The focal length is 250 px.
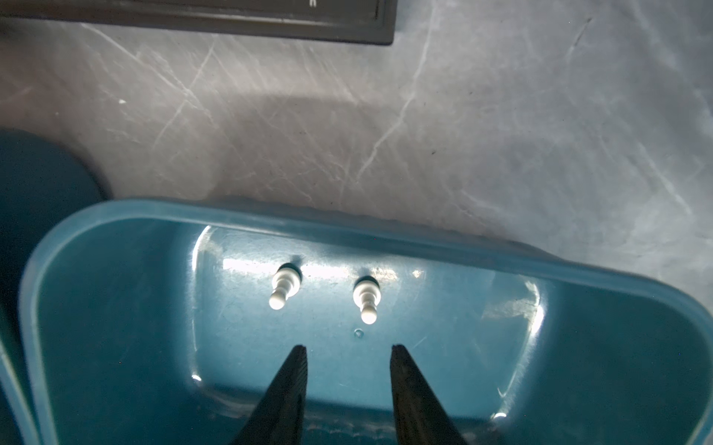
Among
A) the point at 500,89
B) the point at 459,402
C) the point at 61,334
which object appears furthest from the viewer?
the point at 459,402

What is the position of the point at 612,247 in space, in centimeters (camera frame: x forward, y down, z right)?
(14.4, 1.7, 15.2)

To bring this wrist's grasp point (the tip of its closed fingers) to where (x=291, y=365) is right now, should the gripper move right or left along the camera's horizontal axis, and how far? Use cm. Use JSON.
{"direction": "left", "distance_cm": 1.7}

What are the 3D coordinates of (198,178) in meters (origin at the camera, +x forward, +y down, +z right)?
(0.138, -0.019, -0.083)

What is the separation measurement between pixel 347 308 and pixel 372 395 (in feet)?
0.216

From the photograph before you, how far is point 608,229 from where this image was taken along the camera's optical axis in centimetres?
14.1

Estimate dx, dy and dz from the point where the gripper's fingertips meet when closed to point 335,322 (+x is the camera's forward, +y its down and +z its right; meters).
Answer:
(0.064, 0.013, -0.007)

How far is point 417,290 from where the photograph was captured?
0.152 metres

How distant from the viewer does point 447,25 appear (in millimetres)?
118

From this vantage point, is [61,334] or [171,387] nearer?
[61,334]

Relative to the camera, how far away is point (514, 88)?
12.4 cm

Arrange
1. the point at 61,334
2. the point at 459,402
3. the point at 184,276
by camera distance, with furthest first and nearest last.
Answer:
1. the point at 459,402
2. the point at 184,276
3. the point at 61,334

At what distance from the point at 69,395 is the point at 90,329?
23mm

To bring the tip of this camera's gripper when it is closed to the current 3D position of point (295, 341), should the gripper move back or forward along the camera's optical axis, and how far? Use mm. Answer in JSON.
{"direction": "forward", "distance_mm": 68}

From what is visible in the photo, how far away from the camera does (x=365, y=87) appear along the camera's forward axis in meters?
0.125

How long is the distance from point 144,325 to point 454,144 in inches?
7.30

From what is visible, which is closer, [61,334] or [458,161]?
[61,334]

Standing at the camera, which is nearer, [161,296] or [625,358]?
[625,358]

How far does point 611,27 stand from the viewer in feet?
0.385

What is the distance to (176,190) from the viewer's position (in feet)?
0.458

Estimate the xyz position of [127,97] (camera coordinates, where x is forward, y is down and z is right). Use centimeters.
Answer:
(12.8, -5.6, -11.3)

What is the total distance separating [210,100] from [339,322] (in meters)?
0.138

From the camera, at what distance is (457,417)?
175 mm

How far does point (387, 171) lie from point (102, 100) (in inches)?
5.95

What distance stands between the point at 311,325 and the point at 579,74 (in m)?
0.192

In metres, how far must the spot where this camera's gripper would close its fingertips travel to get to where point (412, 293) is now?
0.071

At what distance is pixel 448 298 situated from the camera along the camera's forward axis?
15.2 centimetres
